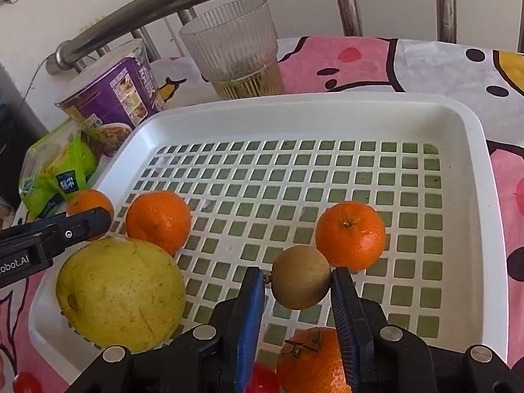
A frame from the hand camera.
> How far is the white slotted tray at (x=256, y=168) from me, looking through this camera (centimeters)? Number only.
23.0
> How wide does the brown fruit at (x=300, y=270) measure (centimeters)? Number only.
2.3
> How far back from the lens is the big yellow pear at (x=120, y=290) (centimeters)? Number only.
11.8
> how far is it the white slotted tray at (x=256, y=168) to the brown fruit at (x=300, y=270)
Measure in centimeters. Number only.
13.2
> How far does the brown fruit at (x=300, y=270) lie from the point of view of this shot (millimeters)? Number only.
112
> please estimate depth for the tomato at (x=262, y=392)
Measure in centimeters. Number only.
11.0
